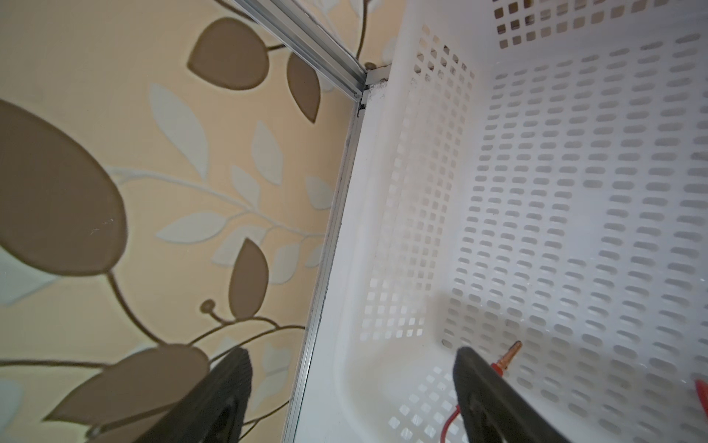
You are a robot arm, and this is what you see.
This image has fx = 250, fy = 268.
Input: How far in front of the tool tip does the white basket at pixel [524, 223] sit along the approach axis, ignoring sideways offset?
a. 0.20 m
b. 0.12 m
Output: b.
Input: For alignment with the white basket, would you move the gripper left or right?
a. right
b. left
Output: a.
